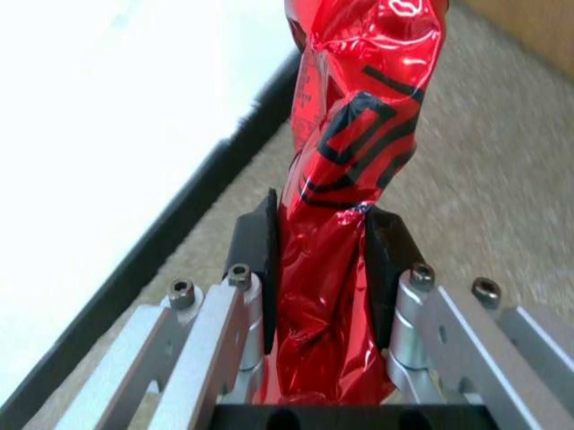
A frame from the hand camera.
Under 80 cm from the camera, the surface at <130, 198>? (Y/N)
Y
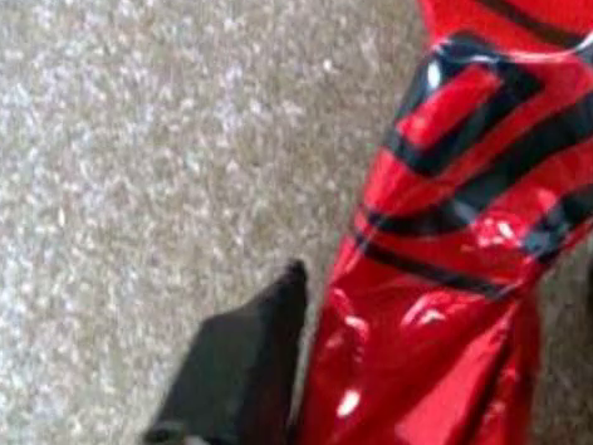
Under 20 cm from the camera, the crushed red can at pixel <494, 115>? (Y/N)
Y
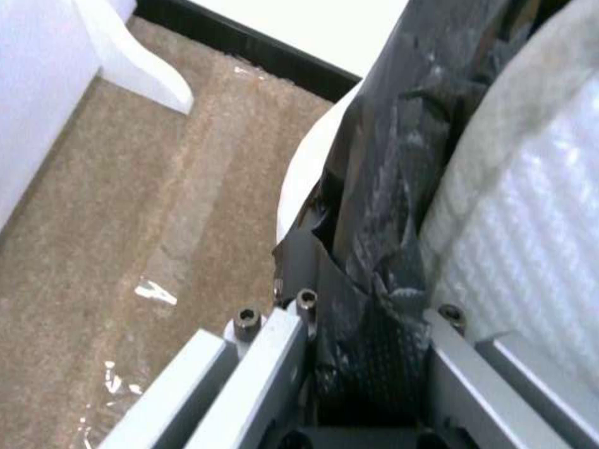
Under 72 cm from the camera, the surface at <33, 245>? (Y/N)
Y
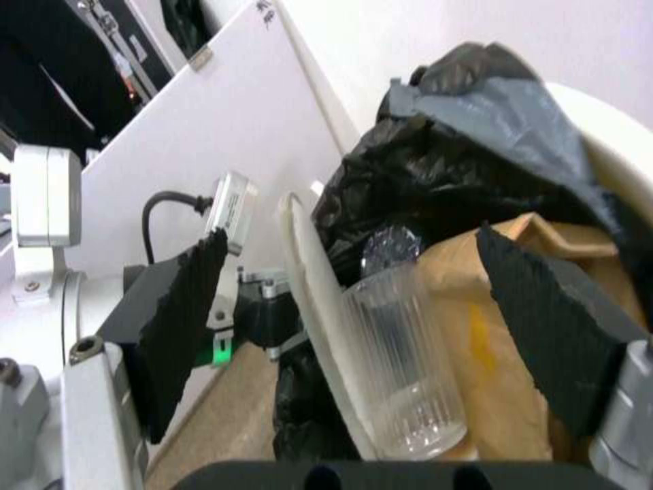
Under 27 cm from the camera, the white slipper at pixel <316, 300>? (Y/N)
Y
